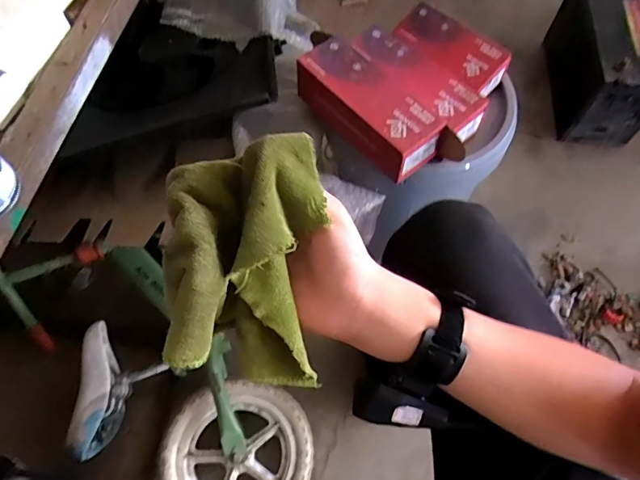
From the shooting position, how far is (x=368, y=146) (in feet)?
2.115

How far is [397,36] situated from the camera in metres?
0.675

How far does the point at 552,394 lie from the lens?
1.105 feet

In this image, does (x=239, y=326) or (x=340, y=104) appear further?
(x=340, y=104)

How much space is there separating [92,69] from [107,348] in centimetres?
53.0

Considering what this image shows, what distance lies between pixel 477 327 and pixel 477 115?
0.396 metres

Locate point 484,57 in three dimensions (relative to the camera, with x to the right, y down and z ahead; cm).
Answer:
(23.7, -26.2, 65.6)

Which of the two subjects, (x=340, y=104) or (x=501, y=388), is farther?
(x=340, y=104)

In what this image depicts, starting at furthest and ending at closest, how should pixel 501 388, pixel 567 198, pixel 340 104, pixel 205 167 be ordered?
pixel 567 198, pixel 340 104, pixel 501 388, pixel 205 167

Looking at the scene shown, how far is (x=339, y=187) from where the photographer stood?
0.706 m

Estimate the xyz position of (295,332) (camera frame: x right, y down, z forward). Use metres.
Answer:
(-0.016, 0.062, 0.305)

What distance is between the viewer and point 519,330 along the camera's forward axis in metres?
0.355

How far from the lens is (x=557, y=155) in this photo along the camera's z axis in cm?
101.4

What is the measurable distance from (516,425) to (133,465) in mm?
647

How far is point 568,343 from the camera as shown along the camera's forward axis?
14.09 inches

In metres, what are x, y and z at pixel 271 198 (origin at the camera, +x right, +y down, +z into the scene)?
(-0.030, -0.025, 0.277)

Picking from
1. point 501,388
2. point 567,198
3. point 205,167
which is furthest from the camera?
point 567,198

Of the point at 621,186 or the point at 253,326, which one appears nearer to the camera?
the point at 253,326

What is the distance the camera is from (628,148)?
1.022 metres

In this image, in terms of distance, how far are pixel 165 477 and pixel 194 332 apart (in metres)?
0.612

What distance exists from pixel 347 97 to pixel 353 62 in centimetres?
7.6

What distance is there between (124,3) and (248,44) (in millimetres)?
333

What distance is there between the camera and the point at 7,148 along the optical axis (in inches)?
16.39
